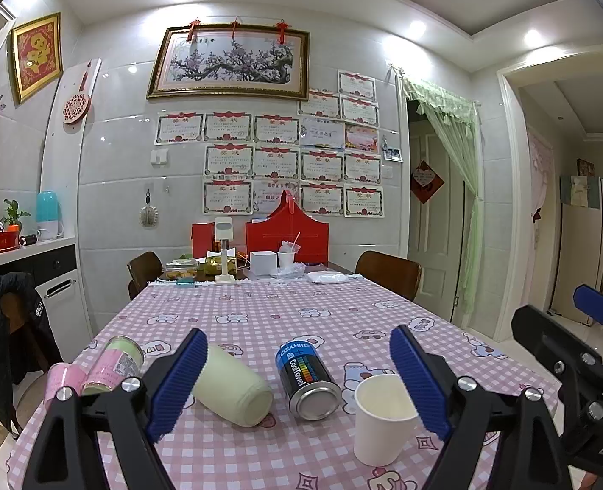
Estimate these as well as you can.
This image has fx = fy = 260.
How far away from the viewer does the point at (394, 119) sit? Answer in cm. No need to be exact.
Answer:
about 158 centimetres
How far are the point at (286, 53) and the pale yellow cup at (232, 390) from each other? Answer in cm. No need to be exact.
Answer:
about 175 centimetres
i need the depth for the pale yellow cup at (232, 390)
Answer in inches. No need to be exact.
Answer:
about 10 inches
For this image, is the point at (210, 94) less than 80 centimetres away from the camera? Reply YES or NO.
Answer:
NO
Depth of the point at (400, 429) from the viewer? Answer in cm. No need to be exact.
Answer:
about 17 centimetres
